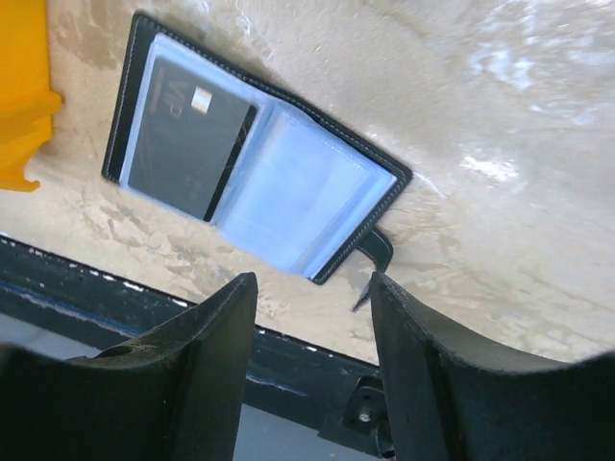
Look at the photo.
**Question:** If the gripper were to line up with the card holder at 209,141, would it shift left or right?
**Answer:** I'd say left.

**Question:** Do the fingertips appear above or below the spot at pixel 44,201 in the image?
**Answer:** In the image, the fingertips are below the spot at pixel 44,201.

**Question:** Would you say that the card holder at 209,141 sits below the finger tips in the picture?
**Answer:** No.

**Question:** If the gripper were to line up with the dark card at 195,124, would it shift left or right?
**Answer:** I'd say left.

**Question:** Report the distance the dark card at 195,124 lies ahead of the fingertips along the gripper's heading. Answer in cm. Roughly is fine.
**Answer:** Around 10cm forward.

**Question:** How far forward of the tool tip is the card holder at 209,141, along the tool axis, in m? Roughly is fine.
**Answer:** Approximately 0.09m.

